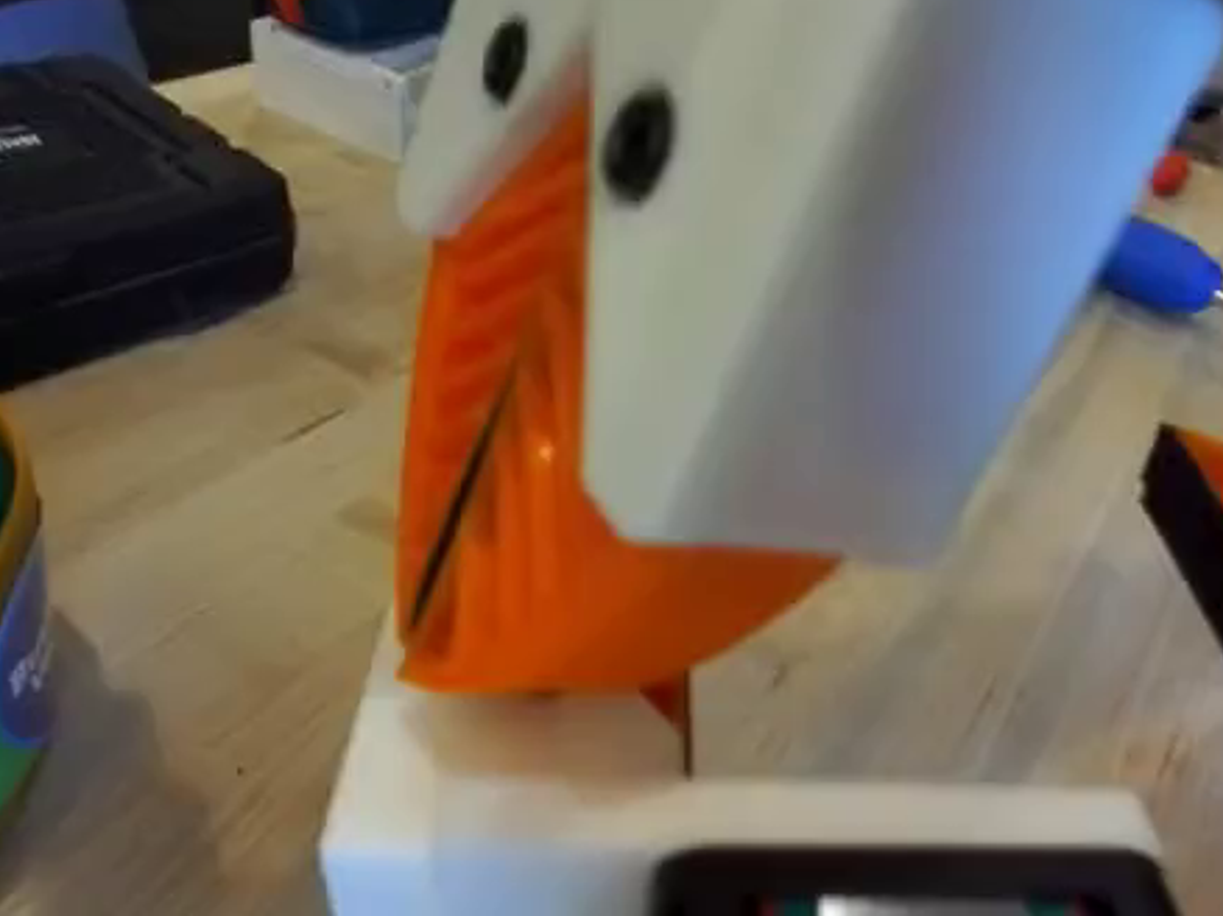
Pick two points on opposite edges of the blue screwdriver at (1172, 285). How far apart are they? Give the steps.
Real size ≈ 4.1 cm
Edges: (1161, 311), (1191, 245)
Size in the image = √((1191 − 1161)² + (311 − 245)²) = 72 px
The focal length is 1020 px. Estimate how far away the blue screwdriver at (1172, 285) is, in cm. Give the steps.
Distance = focal length × real size ÷ size in the image = 1020 × 4.1 ÷ 72 = 58.1 cm
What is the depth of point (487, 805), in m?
0.10
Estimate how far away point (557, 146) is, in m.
0.14
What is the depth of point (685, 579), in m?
0.11
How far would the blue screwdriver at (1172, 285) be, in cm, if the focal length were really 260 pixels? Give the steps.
Distance = focal length × real size ÷ size in the image = 260 × 4.1 ÷ 72 = 14.8 cm
